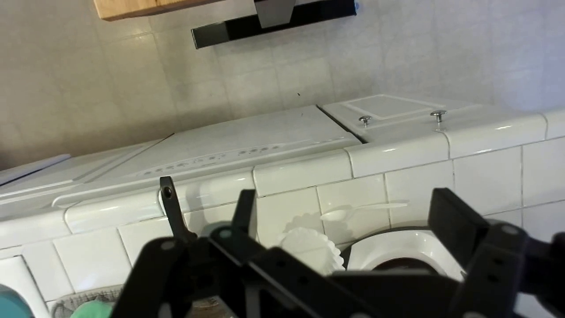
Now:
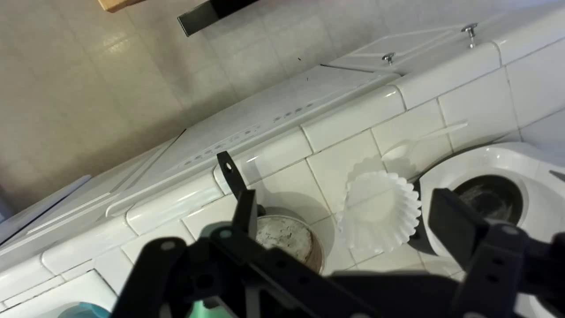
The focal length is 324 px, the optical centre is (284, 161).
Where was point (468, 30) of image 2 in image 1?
[437, 115]
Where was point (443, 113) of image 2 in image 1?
[387, 189]
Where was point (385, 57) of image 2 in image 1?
[361, 118]
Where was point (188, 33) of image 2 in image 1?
[197, 46]
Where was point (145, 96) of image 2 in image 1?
[144, 93]
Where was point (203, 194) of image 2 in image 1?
[145, 210]
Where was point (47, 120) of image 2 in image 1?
[44, 92]
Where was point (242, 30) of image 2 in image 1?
[251, 55]
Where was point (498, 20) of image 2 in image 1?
[467, 113]
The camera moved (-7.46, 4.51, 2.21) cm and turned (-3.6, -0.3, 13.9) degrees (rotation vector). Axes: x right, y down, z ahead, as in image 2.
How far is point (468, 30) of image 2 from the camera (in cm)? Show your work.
In image 1: (437, 115)
Lens distortion: small
With the camera's turn undone = (437, 115) rotated by (3.6, 0.3, -13.9) degrees = (423, 58)
Shift in x = 423 - 468 = -45 px
Pixels from centre = 423 - 284 = 139 px
Depth = (focal length · move right - pixels from centre · move ahead) / shift = (324 · (-7.46) - 139 · 2.21) / (-45) = (-2417.04 - 307.19) / (-45) = -2724.23 / (-45) = 60.5 cm
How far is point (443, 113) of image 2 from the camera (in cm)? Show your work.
In image 1: (387, 189)
Lens distortion: small
With the camera's turn undone = (387, 189) rotated by (3.6, 0.3, -13.9) degrees = (390, 143)
Shift in x = 390 - 443 = -53 px
Pixels from centre = 390 - 284 = 106 px
Depth = (focal length · move right - pixels from centre · move ahead) / shift = (324 · (-7.46) - 106 · 2.21) / (-53) = (-2417.04 - 234.26) / (-53) = -2651.3 / (-53) = 50.0 cm
